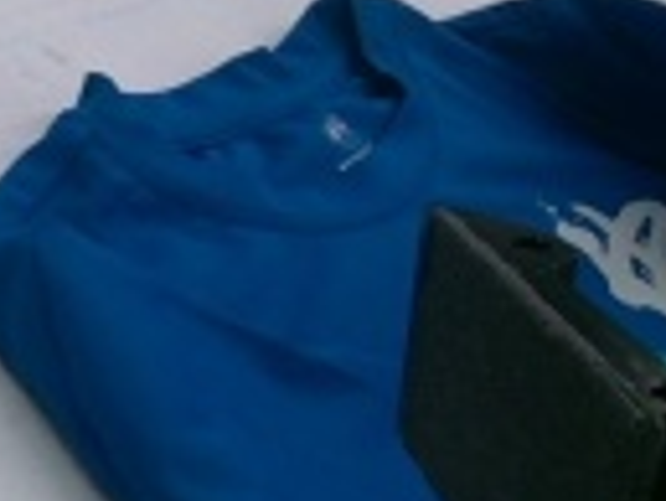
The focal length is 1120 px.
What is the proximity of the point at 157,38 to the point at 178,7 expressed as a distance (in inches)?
1.06

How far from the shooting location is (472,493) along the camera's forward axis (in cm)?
10.3

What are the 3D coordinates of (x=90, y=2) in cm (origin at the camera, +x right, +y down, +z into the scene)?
(-7.4, -7.7, 34.0)

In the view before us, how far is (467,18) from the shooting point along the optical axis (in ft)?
1.31

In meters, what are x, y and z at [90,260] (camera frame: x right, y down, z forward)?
(-0.047, 0.002, 0.215)

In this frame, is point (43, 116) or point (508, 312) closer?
point (508, 312)

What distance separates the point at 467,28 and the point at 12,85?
17.1 cm

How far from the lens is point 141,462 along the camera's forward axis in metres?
0.19

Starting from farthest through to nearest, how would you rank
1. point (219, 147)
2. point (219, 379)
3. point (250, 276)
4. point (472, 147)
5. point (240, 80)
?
1. point (472, 147)
2. point (240, 80)
3. point (219, 147)
4. point (250, 276)
5. point (219, 379)

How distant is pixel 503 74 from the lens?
392 millimetres

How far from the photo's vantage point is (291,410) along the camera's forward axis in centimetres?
23.2

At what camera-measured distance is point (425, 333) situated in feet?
0.38

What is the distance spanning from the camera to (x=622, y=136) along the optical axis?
0.40m

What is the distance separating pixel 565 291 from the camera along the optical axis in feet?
0.32

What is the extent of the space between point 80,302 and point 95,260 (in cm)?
1.3

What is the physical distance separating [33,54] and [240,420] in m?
0.14

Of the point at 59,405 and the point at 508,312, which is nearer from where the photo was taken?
the point at 508,312

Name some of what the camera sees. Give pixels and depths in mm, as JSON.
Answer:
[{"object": "blue cloth", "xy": [302, 260], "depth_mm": 277}]
